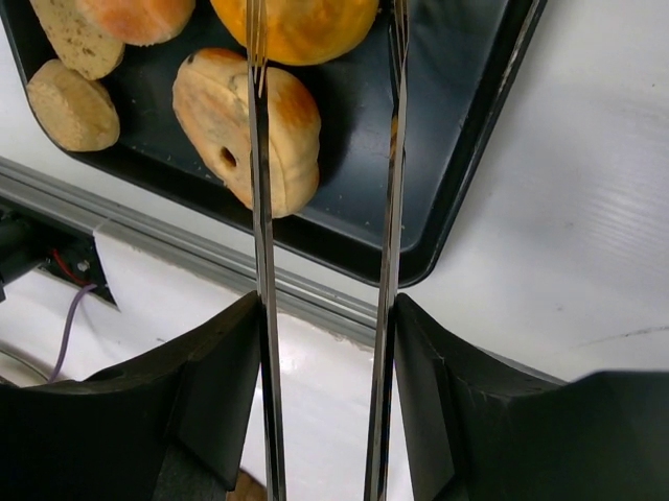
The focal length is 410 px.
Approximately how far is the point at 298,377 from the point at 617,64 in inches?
14.17

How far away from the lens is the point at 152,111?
0.308 metres

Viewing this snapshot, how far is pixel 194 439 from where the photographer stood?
0.264ft

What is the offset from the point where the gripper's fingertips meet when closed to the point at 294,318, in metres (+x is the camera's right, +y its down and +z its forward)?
(-0.038, 0.044, 0.216)

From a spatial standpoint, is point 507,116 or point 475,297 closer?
point 507,116

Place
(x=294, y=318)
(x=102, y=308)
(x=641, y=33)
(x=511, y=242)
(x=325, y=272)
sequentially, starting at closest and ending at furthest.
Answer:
(x=641, y=33), (x=511, y=242), (x=325, y=272), (x=294, y=318), (x=102, y=308)

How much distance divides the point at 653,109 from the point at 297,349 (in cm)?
31.8

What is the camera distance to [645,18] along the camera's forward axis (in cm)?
17.0

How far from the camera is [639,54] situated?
0.582 feet

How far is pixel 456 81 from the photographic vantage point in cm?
21.2

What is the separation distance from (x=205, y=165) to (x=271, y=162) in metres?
0.116

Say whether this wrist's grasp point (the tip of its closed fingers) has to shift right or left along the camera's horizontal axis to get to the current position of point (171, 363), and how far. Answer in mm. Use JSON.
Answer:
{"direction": "left", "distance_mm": 28}

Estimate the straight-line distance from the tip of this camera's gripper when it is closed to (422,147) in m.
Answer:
0.129

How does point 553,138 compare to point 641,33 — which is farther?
point 553,138

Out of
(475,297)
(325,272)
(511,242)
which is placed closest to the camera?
(511,242)

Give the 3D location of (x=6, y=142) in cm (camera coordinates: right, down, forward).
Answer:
(-34.1, -10.6, 41.0)

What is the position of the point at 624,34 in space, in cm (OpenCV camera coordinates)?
(12.2, -9.2, 17.6)

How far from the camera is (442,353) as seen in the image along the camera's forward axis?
0.088m

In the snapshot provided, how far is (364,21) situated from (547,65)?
0.089 metres

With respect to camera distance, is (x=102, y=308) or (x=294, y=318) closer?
(x=294, y=318)

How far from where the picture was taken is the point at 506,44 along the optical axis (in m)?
0.184

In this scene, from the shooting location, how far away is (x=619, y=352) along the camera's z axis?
260mm

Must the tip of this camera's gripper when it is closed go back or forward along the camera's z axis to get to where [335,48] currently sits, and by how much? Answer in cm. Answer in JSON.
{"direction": "forward", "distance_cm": 4.7}

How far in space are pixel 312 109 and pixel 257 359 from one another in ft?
0.472

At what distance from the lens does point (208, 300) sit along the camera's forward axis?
1.324 feet

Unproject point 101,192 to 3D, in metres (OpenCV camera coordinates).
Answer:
(-0.233, -0.053, 0.392)

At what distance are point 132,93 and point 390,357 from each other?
0.288 meters
